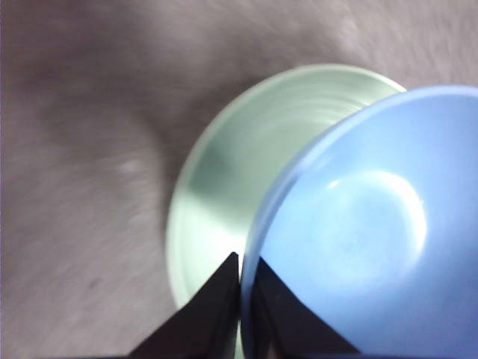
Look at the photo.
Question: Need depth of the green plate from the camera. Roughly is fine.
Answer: Estimated at 8 in.

